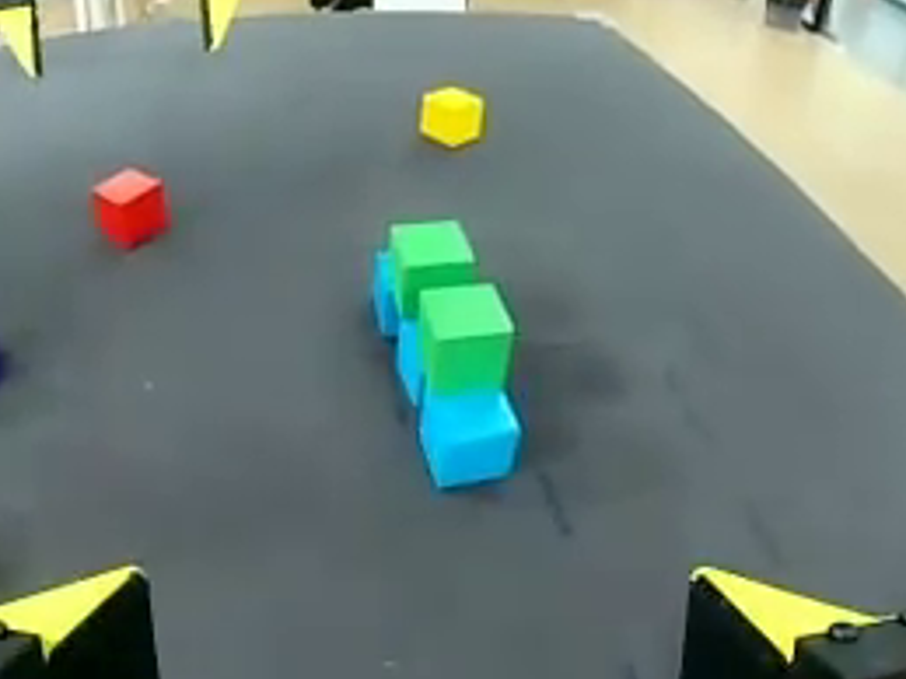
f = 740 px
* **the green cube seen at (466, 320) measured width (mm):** 34
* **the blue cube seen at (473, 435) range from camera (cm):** 27.1
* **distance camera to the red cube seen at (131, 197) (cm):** 37.5
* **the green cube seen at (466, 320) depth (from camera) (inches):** 10.8
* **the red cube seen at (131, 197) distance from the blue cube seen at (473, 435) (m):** 0.237
